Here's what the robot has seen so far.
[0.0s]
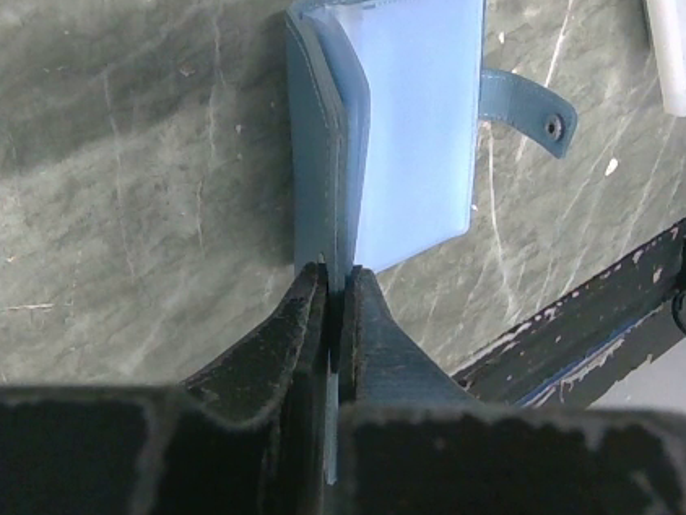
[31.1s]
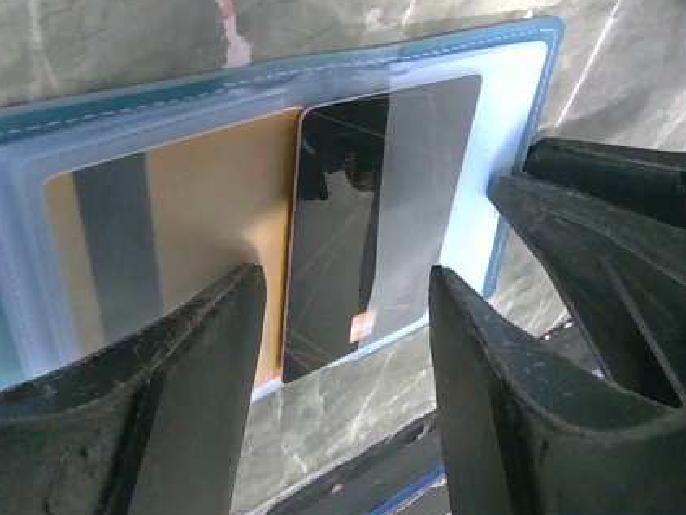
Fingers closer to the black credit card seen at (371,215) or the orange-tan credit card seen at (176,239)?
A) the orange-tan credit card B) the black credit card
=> B)
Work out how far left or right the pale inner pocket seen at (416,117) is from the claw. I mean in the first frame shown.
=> 0.5 inches to the right
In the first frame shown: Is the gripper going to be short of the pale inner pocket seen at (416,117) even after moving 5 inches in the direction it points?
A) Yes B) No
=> B)
